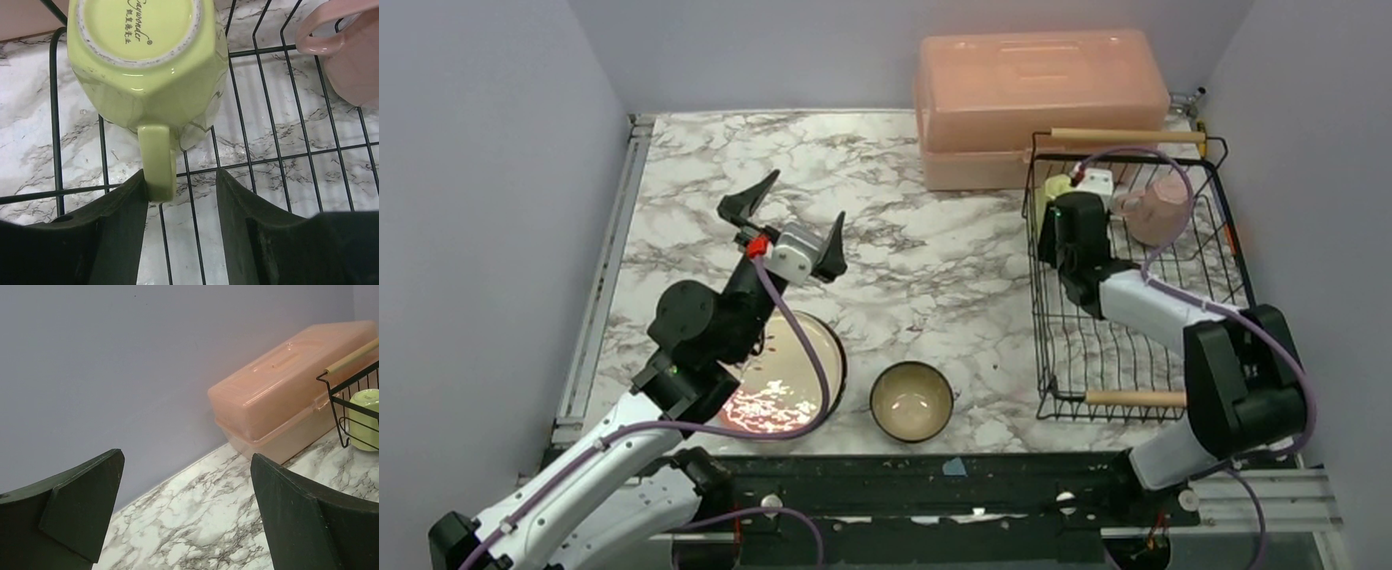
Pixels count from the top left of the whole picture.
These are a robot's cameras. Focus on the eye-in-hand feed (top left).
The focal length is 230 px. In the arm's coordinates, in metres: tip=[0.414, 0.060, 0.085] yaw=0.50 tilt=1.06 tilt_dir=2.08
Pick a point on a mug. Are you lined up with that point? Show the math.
Mug: at (148, 66)
Spot straight below the gripper: (181, 174)
Offset right in the picture ≈ -0.009 m
Offset up in the picture ≈ 0.034 m
Picture right, in the arm's axes = (cos(yaw), sin(yaw)) = (cos(0.50), sin(0.50)) = (0.878, 0.479)
Picture up, in the arm's axes = (-sin(yaw), cos(yaw)) = (-0.479, 0.878)
Move = offset right × picture right + offset up × picture up = -0.009 × (0.878, 0.479) + 0.034 × (-0.479, 0.878) = (-0.024, 0.026) m
Target = tip + move = (0.414, 0.060) + (-0.024, 0.026) = (0.390, 0.086) m
Distance to move = √((-0.024)² + 0.026²) = 0.035 m
Lined up (within 0.02 m)? 0.035 ≥ 0.02, so no
